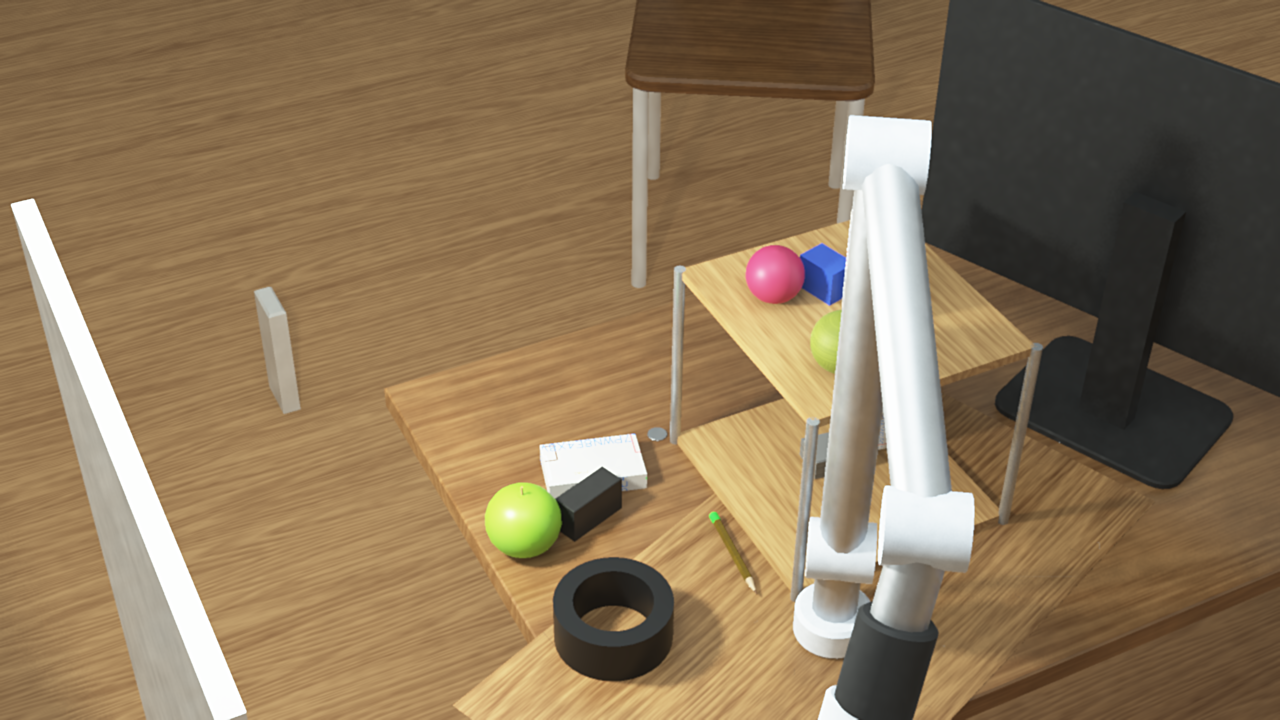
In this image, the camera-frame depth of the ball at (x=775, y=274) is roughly 1.64 m.
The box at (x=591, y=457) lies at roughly 1.81 m from the camera.
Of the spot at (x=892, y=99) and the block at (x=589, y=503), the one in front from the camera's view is the block at (x=589, y=503).
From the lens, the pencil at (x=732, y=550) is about 1.73 m away.
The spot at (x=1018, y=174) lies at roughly 1.83 m from the camera.
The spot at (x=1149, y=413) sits 1.89 m from the camera.
